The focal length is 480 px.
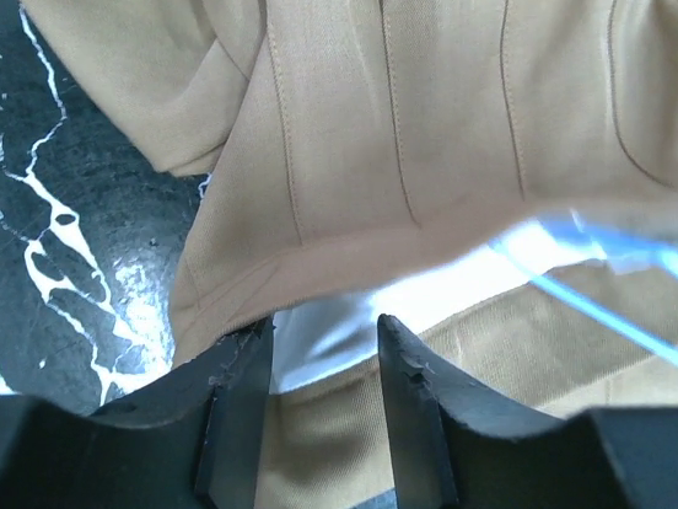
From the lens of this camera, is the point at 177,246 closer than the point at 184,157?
No

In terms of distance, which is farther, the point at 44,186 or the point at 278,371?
the point at 44,186

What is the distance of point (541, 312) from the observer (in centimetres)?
17.8

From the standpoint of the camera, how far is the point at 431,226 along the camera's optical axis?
0.160 metres

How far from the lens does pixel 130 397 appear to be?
0.082 m

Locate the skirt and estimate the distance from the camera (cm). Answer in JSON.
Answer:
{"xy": [430, 113], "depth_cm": 16.5}

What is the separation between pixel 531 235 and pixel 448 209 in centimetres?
2.9

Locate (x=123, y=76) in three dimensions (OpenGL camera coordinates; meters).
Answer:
(-0.074, 0.061, -0.164)

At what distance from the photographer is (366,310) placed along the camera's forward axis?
6.12 inches

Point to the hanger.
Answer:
(627, 322)

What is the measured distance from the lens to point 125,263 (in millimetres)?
186

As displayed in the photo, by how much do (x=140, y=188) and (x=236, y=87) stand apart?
0.056 metres

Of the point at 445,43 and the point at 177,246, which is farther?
the point at 177,246

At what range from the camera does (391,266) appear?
147 mm

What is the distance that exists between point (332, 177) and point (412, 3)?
63 millimetres

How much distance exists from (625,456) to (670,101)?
0.190m

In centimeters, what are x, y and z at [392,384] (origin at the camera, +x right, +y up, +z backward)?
(1.3, -3.1, -11.6)

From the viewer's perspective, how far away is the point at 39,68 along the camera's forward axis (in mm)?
176

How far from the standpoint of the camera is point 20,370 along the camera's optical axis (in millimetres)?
182
